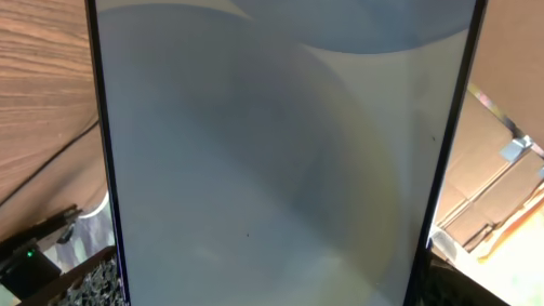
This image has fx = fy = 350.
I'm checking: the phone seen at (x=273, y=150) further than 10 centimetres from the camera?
Nope
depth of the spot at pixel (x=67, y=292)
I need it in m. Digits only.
0.068
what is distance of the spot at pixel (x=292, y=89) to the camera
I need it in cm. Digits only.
7.1
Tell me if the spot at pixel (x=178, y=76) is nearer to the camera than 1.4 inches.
Nope
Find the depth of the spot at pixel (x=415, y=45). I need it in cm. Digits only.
6.6
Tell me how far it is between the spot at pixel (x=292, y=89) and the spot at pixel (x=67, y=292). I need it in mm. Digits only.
59
